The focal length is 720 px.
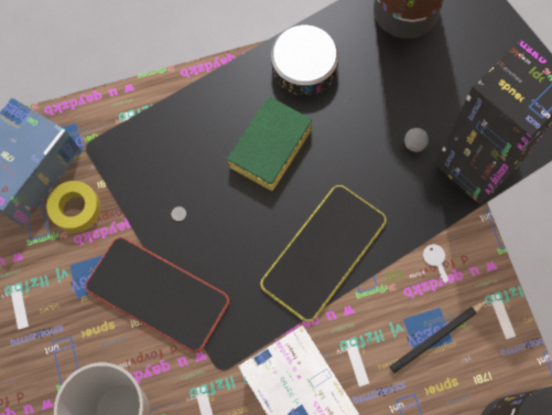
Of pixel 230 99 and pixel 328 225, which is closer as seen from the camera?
pixel 328 225

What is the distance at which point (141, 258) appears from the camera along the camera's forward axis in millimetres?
851

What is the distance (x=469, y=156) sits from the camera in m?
0.79

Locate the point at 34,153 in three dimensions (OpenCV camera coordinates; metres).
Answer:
(-0.279, -0.062, 0.840)

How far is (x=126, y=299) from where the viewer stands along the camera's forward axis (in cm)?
83.6

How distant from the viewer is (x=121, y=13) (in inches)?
77.90

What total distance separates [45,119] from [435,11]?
495mm

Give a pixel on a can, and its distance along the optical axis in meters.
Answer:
(304, 60), 0.895 meters

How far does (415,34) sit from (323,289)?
0.36m

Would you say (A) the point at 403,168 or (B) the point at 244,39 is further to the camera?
(B) the point at 244,39

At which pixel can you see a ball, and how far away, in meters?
(415, 139), 0.864 meters

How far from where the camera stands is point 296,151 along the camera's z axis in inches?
35.01

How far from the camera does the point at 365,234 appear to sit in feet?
2.79

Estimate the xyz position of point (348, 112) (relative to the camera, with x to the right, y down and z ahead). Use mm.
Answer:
(93, -121, 909)

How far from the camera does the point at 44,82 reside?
1.92 m

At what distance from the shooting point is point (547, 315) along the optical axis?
1.68m

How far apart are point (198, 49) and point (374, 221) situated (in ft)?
3.98

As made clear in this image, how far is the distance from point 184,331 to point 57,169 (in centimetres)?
25.4

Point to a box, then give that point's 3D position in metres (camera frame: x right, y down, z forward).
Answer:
[504,120], at (0.221, -0.084, 0.687)
